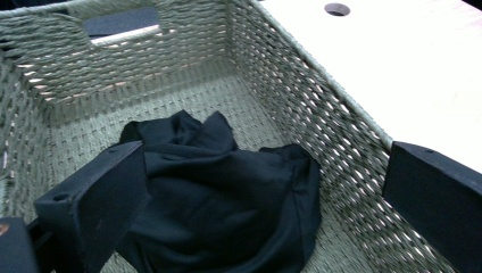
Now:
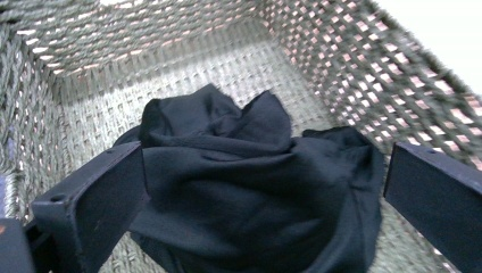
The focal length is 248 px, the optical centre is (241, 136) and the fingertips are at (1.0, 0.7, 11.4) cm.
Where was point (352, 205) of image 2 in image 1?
[292, 205]
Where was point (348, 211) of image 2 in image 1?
[288, 209]
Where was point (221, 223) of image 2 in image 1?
[177, 212]
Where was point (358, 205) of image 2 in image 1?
[297, 205]
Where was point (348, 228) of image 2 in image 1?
[288, 224]
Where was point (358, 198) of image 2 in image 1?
[297, 199]
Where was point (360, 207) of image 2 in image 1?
[299, 207]
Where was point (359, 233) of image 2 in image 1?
[298, 229]
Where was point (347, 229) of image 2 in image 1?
[287, 225]
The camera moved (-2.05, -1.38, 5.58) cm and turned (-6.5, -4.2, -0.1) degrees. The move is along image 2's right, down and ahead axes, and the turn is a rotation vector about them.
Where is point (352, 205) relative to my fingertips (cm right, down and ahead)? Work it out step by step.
Same point in image 1: (292, 205)
Lens distortion: small
Without the rotation = (292, 205) rotated by (6.5, 4.2, 0.1) degrees = (310, 177)
Parallax in x = 310 − 352 = -42 px
Pixels from centre = 310 − 241 = 69 px
Depth = (focal length × move right − pixels from centre × move ahead) / parallax = (248 × (-2.05) − 69 × 5.58) / (-42) = (-508.4 − 385.02) / (-42) = -893.42 / (-42) = 21.3 cm
Right of the camera ≈ 9.7 cm
Down from the camera ≈ 5.9 cm
From the fingertips = (right, down, depth) − fingertips = (9.7, 5.9, 21.3) − (1.0, 0.7, 11.4) = (8.7, 5.2, 9.9) cm
Between the fingers? no
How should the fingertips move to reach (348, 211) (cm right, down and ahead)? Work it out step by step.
Same point in image 1: (288, 209)
Lens distortion: small
Without the rotation = (288, 209) rotated by (6.5, 4.2, 0.1) degrees = (306, 180)
Parallax in x = 306 − 348 = -42 px
Pixels from centre = 306 − 241 = 65 px
Depth = (focal length × move right − pixels from centre × move ahead) / parallax = (248 × (-2.05) − 65 × 5.58) / (-42) = (-508.4 − 362.7) / (-42) = -871.1 / (-42) = 20.7 cm
Right of the camera = (x − centre x) × depth / focal length = (348 − 241) × 20.7 / 248 = 8.9 cm
Down from the camera = (y − centre y) × depth / focal length = (211 − 136) × 20.7 / 248 = 6.3 cm
From the fingertips = (right, down, depth) − fingertips = (8.9, 6.3, 20.7) − (1.0, 0.7, 11.4) = (7.9, 5.6, 9.3) cm
Between the fingers? no
